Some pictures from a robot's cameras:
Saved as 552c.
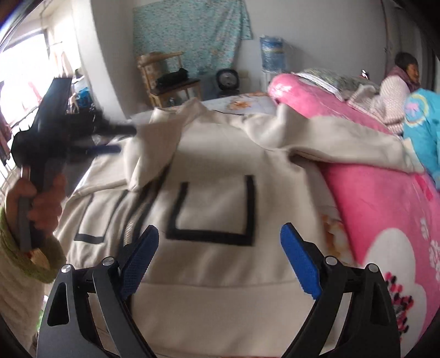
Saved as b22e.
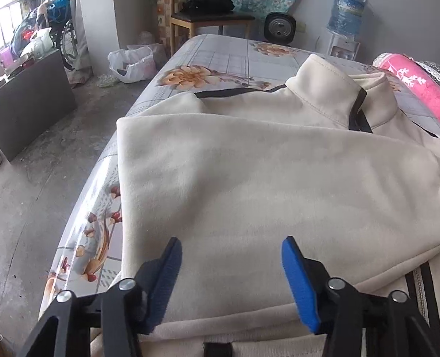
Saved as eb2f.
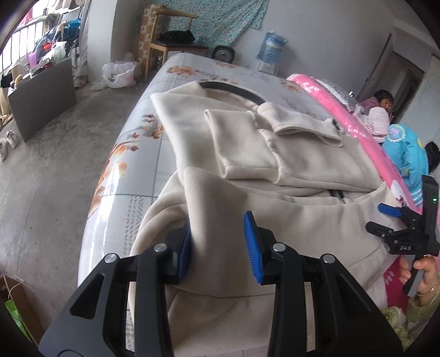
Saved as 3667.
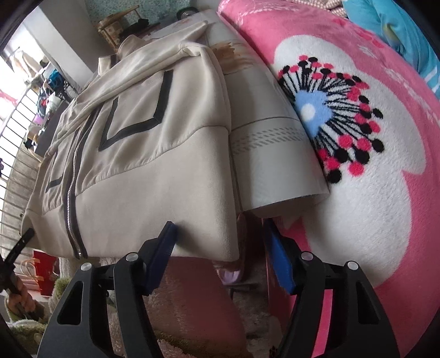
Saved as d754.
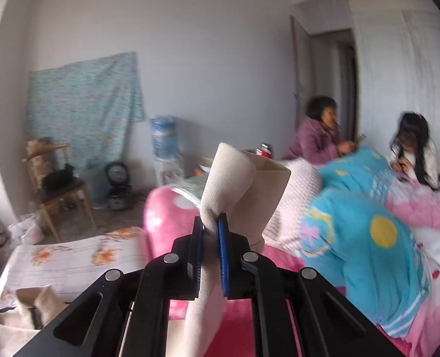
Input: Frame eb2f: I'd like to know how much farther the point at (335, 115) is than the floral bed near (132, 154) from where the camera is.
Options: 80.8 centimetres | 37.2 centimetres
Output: 37.2 centimetres
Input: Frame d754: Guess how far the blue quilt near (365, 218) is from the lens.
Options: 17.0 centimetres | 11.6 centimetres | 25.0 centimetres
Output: 25.0 centimetres
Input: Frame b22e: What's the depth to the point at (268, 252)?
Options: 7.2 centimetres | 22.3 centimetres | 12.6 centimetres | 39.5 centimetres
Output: 12.6 centimetres
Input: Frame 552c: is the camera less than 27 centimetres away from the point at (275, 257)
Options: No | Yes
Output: Yes
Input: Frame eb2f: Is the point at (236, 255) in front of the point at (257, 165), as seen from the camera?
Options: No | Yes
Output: Yes
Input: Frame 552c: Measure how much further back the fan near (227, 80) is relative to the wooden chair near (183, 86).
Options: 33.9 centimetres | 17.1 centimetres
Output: 33.9 centimetres
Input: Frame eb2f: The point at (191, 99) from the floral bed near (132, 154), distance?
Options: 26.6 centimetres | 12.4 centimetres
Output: 12.4 centimetres
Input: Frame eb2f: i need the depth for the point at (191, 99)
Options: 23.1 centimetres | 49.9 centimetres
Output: 23.1 centimetres
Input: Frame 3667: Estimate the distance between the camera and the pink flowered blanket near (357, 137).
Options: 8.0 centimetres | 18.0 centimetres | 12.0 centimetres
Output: 8.0 centimetres
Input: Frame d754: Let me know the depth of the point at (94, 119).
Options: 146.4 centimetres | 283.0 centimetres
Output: 146.4 centimetres
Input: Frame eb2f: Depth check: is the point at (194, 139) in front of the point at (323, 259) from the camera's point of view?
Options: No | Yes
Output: No
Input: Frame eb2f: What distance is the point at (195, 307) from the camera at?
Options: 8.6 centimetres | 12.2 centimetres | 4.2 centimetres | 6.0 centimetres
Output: 8.6 centimetres
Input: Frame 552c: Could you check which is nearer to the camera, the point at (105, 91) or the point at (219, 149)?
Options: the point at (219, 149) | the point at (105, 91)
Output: the point at (219, 149)
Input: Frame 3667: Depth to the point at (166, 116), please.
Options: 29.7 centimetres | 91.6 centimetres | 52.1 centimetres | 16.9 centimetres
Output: 16.9 centimetres
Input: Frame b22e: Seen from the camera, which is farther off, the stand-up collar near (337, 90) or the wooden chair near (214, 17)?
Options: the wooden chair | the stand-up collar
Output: the wooden chair
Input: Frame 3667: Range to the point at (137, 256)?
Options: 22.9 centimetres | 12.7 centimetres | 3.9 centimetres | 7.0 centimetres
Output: 7.0 centimetres
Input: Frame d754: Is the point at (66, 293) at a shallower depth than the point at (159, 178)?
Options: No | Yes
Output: Yes
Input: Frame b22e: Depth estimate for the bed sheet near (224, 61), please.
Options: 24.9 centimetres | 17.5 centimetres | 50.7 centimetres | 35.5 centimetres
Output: 35.5 centimetres
